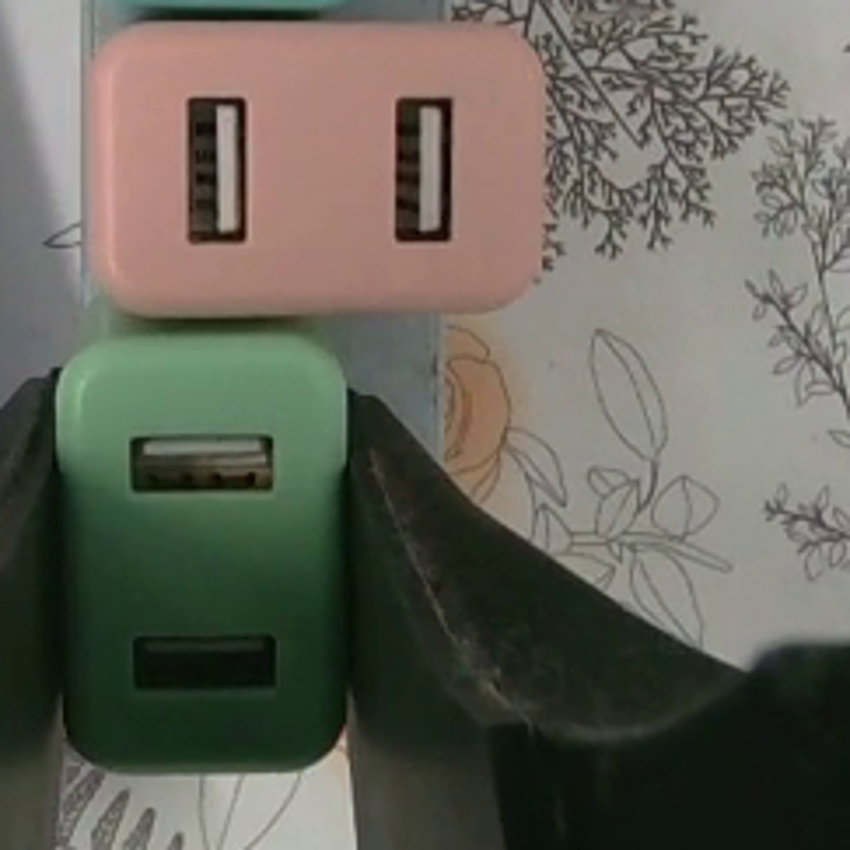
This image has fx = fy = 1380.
### Bucketing x into two bins where bin 0 is the right half, which does the green plug fall in, column 1 or column 0?
column 1

### To tow the green plug closer to the centre of the photo, which side of it should the rope be tied to, right or left?
right

